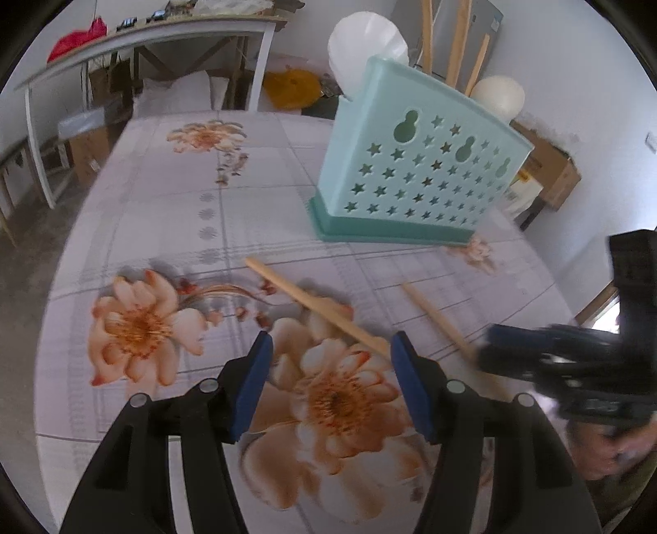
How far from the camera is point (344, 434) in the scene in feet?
0.369

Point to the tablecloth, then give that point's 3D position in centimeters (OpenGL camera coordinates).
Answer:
[164, 197], at (-14.9, 7.2, -18.7)

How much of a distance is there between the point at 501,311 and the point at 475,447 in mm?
213

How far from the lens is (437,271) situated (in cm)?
21.7

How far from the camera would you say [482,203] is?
0.701 ft

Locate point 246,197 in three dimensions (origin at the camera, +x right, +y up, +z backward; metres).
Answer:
(-0.074, 0.072, -0.213)

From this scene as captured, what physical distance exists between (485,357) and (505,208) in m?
1.209

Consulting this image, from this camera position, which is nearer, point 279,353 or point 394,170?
point 279,353

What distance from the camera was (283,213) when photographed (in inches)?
8.28

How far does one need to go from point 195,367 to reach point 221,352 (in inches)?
0.67

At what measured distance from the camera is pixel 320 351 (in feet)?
0.464

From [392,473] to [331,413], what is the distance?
0.162 ft

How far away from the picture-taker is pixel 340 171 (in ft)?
0.530

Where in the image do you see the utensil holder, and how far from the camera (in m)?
(410, 173), 0.168 m

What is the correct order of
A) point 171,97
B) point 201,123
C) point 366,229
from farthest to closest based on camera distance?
1. point 171,97
2. point 201,123
3. point 366,229

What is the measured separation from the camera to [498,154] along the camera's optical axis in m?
0.163

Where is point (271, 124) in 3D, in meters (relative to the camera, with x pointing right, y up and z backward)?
(-0.090, 0.239, -0.337)

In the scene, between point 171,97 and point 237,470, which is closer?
point 237,470

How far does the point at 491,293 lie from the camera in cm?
22.2
